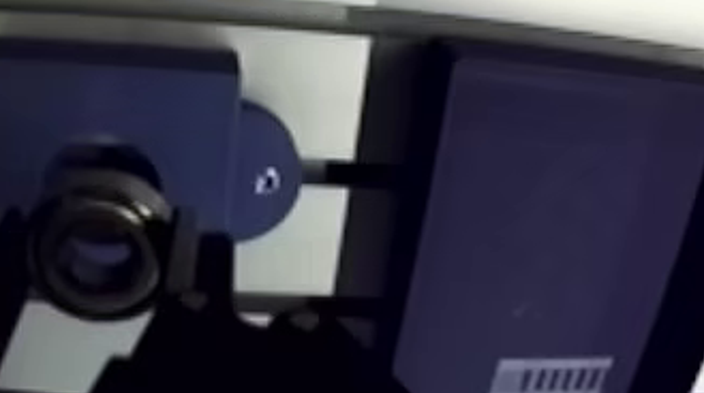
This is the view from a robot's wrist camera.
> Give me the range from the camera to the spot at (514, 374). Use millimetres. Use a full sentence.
The spot at (514, 374) lies at roughly 304 mm from the camera.
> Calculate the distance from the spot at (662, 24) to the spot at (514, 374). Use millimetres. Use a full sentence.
The Euclidean distance from the spot at (662, 24) to the spot at (514, 374) measures 139 mm.
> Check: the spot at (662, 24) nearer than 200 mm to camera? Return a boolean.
false
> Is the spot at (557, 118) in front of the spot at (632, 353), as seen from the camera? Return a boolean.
true
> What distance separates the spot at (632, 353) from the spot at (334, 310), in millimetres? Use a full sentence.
The vector from the spot at (632, 353) to the spot at (334, 310) has a length of 122 mm.
